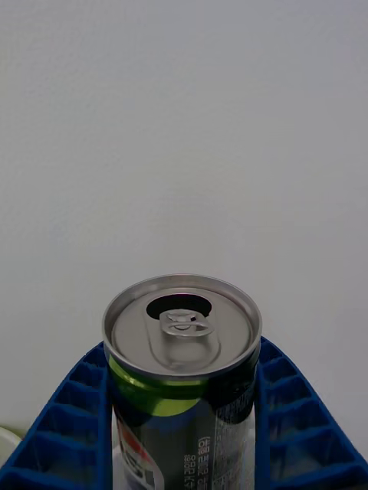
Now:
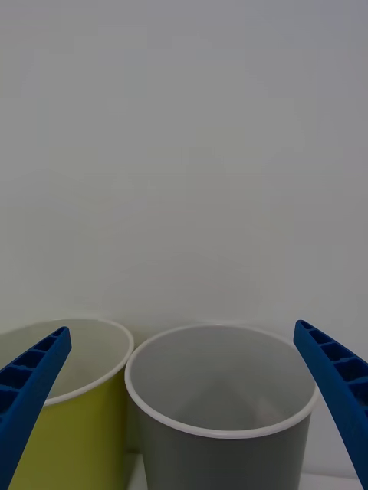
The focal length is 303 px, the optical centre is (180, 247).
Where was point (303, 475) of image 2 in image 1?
out of view
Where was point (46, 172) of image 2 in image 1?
out of view
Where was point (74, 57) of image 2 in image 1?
out of view
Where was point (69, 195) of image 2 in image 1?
out of view
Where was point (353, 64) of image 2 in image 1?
out of view
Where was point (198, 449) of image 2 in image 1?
out of view
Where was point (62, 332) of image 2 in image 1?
on the gripper
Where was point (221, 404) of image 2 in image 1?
out of view
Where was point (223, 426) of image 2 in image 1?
out of view
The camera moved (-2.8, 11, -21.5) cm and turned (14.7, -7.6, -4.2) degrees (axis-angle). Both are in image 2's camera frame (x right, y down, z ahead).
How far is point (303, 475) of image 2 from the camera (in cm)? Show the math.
Match in image 1: out of view, so can't triangulate
Estimated depth ≈ 44.1 cm
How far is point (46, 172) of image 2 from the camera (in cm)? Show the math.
Match in image 1: out of view, so can't triangulate
Estimated depth ≈ 43.4 cm
